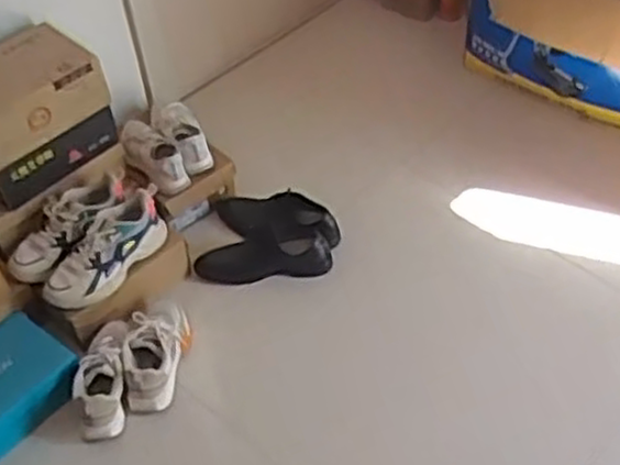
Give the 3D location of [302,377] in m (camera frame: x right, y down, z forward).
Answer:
(-0.014, 0.306, 1.754)

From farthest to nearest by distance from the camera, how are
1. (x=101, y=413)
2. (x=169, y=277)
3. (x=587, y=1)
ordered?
1. (x=587, y=1)
2. (x=169, y=277)
3. (x=101, y=413)

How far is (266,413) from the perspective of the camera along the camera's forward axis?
5.551 feet

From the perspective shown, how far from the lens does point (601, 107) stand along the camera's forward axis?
213.0cm

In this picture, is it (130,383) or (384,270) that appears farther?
(384,270)

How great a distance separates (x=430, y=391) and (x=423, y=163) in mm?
725

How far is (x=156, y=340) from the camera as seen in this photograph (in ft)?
5.454

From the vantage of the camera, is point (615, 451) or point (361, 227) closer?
point (615, 451)

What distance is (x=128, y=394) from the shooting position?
162.1cm

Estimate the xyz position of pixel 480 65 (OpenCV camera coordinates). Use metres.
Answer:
(0.489, -0.478, 2.348)

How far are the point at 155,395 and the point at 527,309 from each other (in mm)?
832

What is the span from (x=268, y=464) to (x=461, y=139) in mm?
1127

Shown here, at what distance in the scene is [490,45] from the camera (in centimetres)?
218.3

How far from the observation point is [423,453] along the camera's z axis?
1.661 metres

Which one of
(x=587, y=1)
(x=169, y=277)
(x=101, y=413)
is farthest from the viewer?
(x=587, y=1)

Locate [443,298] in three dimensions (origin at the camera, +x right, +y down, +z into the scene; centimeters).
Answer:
(30.6, 15.1, 187.9)

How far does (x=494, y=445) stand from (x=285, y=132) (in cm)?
99.1

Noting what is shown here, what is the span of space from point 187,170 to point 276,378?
20.26 inches

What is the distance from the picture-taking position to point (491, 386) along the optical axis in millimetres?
1743

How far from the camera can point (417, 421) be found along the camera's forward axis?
170.0cm

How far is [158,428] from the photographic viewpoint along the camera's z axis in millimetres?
1649

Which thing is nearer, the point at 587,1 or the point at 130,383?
the point at 130,383

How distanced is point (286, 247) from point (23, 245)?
54.2 centimetres
